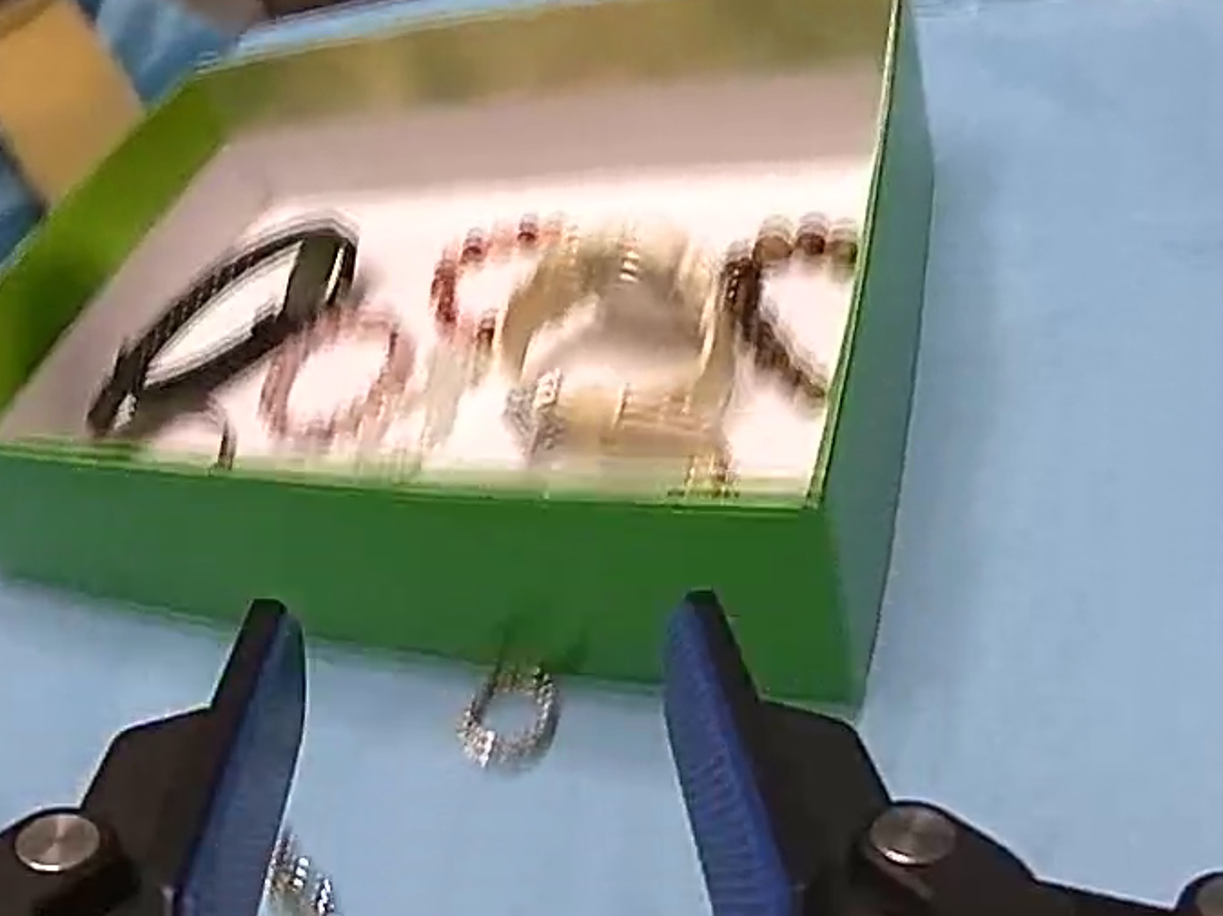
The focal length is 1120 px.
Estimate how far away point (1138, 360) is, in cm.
25.5
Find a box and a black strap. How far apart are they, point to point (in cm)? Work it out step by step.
Box: at (674, 109), depth ≈ 36.3 cm
Black strap: at (140, 396), depth ≈ 36.0 cm
Gap across the image ≈ 20.1 cm
Depth gap = 36.3 − 36.0 = 0.3 cm
Distance = √(gap across the image² + depth gap²) = √(20.1² + 0.3²) = 20.1 cm
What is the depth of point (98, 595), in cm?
31.0
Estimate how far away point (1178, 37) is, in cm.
35.2
